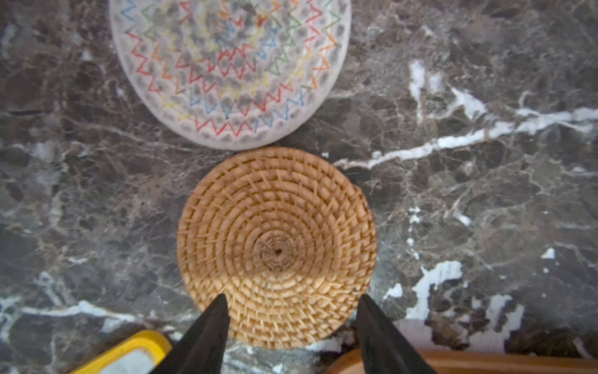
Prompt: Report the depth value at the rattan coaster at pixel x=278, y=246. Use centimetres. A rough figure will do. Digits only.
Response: 11

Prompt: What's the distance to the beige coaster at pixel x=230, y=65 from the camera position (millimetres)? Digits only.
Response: 96

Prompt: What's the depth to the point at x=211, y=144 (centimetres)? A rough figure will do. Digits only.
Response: 10

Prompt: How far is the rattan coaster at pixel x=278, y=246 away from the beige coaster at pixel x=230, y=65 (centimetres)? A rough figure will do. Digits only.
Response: 9

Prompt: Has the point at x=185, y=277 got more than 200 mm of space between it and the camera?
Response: nope

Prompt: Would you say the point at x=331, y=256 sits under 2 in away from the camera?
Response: nope

